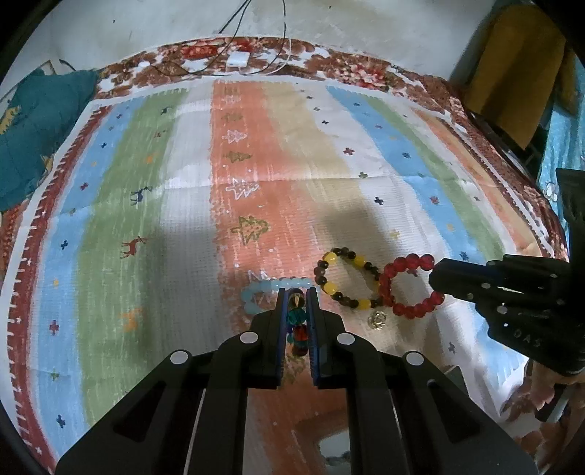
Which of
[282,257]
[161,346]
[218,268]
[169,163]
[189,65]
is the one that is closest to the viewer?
[161,346]

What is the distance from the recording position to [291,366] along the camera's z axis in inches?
7.13

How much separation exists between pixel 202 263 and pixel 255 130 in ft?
0.861

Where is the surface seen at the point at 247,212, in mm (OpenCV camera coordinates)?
(-58, -34, 261)

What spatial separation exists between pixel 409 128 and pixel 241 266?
22.96 inches

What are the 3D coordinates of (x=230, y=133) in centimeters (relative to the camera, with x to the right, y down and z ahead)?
(-11.3, -18.7, 34.4)

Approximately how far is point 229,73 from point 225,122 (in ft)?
1.017

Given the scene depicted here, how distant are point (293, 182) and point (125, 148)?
1.016 feet

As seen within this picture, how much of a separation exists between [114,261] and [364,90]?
2.643 feet

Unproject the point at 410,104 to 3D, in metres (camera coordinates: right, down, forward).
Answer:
(0.437, -0.526, 0.663)

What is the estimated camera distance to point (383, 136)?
0.437m

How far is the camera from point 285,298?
11.3 cm

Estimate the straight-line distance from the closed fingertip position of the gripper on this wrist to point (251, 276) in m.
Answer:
0.101

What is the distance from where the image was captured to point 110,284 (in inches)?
6.98

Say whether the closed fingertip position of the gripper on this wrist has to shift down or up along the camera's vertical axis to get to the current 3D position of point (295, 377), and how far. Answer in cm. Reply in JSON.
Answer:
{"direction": "down", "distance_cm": 8.8}

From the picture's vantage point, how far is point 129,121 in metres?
0.329

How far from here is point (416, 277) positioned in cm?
25.8

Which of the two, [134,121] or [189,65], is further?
[189,65]

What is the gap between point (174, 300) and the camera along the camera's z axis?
0.622ft

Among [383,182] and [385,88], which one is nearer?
[383,182]

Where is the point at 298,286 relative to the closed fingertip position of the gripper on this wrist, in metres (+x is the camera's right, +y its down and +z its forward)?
(0.002, 0.011, 0.094)

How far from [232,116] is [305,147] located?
0.164 metres

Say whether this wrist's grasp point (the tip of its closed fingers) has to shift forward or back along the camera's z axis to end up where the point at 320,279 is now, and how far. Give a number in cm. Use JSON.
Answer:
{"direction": "forward", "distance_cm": 10.2}

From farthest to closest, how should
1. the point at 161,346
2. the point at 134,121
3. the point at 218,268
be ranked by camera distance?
the point at 134,121, the point at 218,268, the point at 161,346

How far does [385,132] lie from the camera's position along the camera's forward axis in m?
0.452

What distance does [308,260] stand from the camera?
24.3 centimetres

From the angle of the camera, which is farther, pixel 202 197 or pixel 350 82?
pixel 350 82
